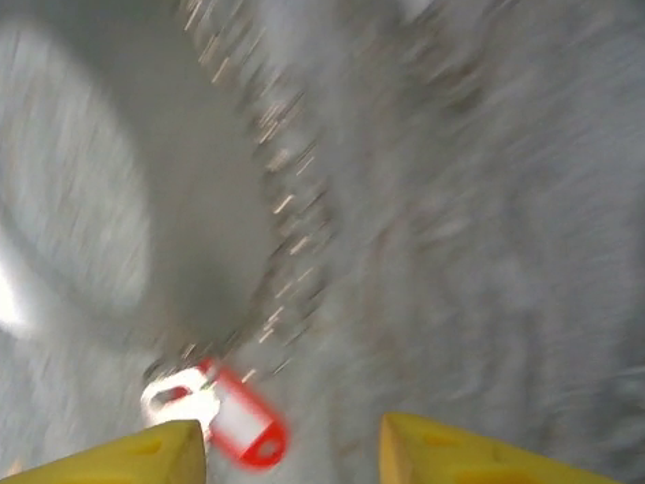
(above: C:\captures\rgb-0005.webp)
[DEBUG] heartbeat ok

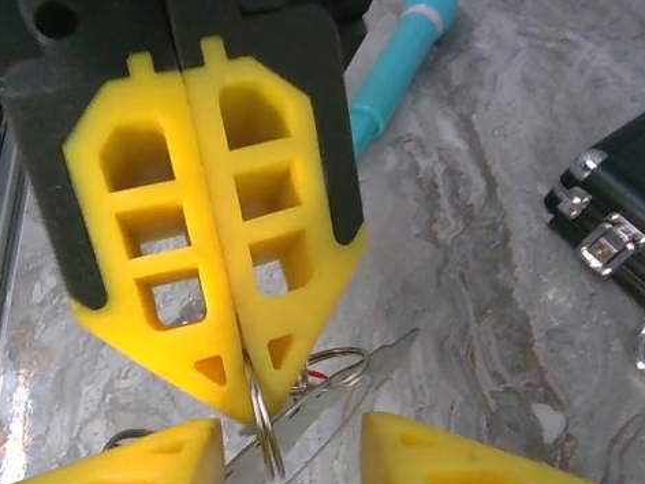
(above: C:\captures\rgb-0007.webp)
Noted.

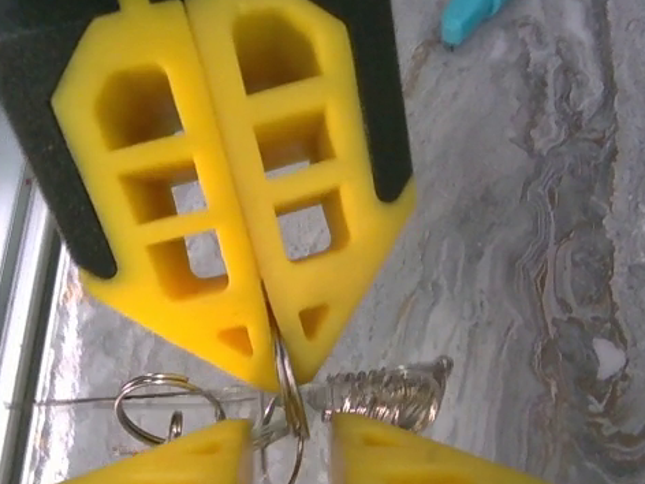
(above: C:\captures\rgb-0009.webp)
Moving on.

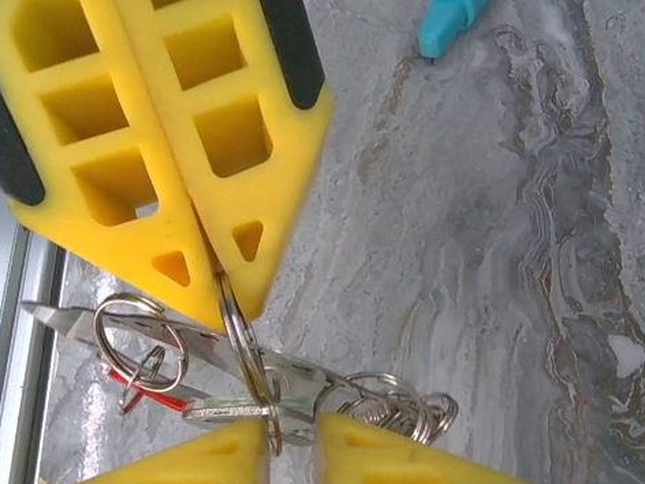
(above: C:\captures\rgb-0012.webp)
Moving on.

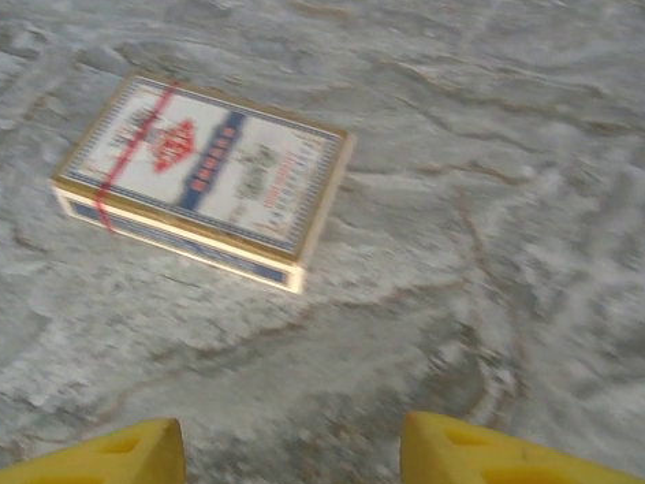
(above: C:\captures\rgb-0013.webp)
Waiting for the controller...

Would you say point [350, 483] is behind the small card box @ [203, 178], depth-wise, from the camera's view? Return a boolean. False
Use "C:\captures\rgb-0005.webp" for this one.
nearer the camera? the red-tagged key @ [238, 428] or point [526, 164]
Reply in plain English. Pretty sure it's the red-tagged key @ [238, 428].
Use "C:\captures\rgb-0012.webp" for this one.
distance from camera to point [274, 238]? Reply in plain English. I'd estimate 0.085 m.
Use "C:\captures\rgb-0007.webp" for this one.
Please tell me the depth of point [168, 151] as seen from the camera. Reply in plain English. About 0.081 m.
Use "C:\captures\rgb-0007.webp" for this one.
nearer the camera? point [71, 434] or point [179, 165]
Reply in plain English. Point [179, 165] is the nearer one.
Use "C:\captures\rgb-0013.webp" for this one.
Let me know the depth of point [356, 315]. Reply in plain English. Approximately 0.175 m.
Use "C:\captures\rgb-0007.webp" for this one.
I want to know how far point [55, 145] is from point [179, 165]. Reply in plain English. Roughly 0.018 m.
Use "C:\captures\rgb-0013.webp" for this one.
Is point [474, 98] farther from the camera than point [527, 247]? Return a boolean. True
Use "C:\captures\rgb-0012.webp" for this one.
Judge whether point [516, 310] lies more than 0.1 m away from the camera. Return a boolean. True
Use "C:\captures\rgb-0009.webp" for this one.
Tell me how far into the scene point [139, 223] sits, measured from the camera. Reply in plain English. Roughly 0.076 m from the viewpoint.
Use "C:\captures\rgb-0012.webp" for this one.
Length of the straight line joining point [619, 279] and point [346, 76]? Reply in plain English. About 0.199 m apart.
